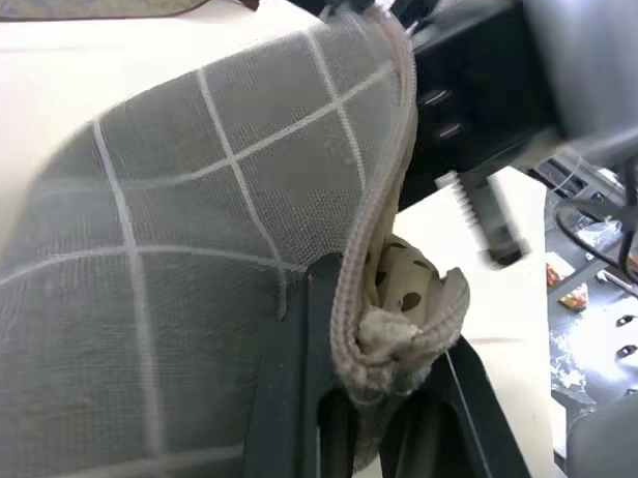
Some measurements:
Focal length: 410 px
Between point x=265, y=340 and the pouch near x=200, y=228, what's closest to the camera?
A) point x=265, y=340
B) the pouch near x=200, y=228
A) point x=265, y=340

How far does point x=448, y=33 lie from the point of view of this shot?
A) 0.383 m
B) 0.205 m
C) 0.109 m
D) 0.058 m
C) 0.109 m

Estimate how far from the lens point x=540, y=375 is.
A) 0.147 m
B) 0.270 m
B) 0.270 m

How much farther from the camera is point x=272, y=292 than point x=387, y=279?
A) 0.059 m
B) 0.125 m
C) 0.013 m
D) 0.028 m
D) 0.028 m

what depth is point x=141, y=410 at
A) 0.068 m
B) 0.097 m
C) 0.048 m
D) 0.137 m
A) 0.068 m

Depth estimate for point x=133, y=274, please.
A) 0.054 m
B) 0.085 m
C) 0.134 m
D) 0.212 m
B) 0.085 m

